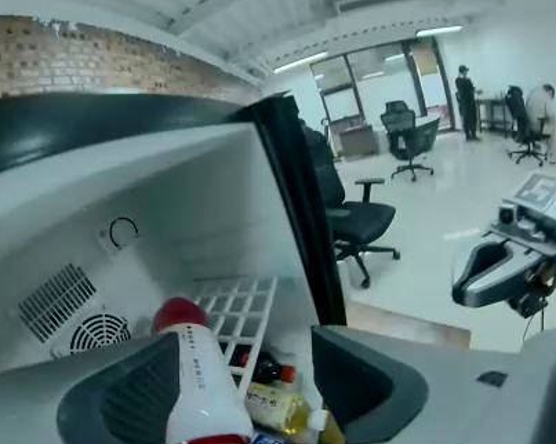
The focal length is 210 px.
Tell me if the yellow-labelled bottle at column 283, row 403 is nearer to the camera than 40 centimeters.
A) Yes
B) No
=> A
Tell me if point column 279, row 190 is nearer to the camera than 50 centimeters.
A) No
B) Yes
=> B
Tell me if point column 282, row 160 is nearer to the camera than 10 centimeters.
A) No
B) Yes
=> A
Tell me if point column 126, row 239 is nearer to the camera than 37 centimeters.
A) Yes
B) No
=> A
Tell me if point column 355, row 229 is nearer to the camera than 90 centimeters.
A) No
B) Yes
=> A
Tell me if point column 250, row 207 is nearer to the camera than 15 centimeters.
A) Yes
B) No
=> B
Point column 402, row 182: how much farther than point column 97, row 228?
A) 292.3 centimeters
B) 134.6 centimeters
=> A
Now find how far point column 282, row 160 is from the yellow-labelled bottle at column 283, row 403.
A) 47.2 centimeters
B) 33.4 centimeters
=> B
